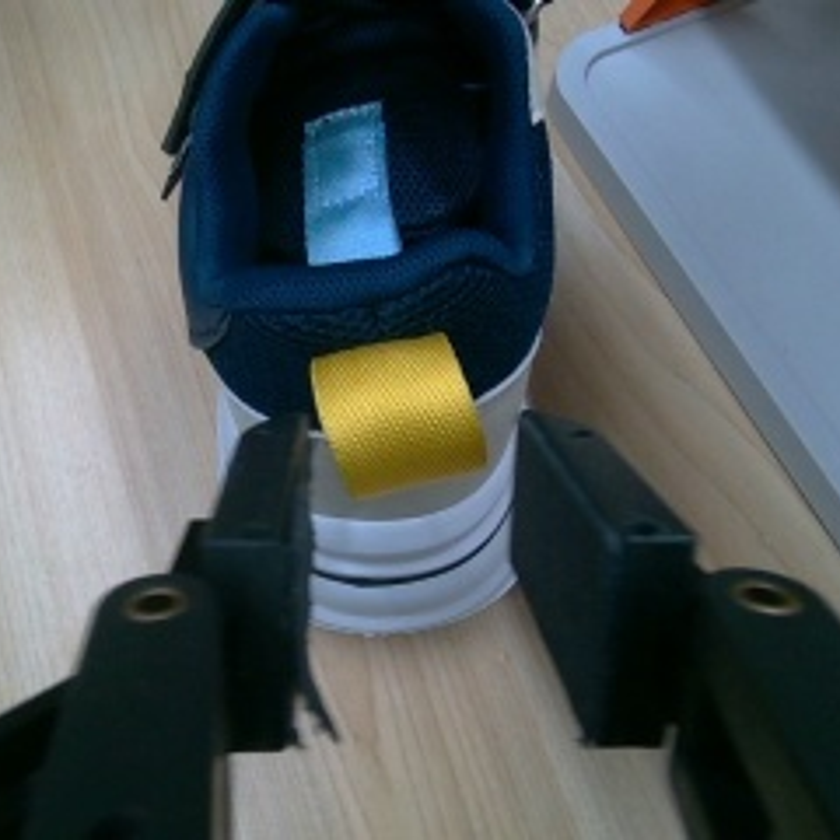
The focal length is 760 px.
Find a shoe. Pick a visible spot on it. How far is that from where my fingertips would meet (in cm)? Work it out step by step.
Where the fingertips would meet: pixel (409, 464), depth ≈ 11.2 cm
Shoe: pixel (358, 131), depth ≈ 13.1 cm
Ahead = object depth - fingertip depth = 13.1 - 11.2 = 1.9 cm
Right of the fingertips ≈ -0.7 cm
Down from the fingertips ≈ -5.6 cm
Total distance = √(ahead² + right² + down²) = √(1.9² + (-0.7)² + (-5.6)²) = 6.0 cm
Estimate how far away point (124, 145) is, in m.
0.251
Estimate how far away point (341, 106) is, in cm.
13.2
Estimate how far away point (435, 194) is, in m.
0.128
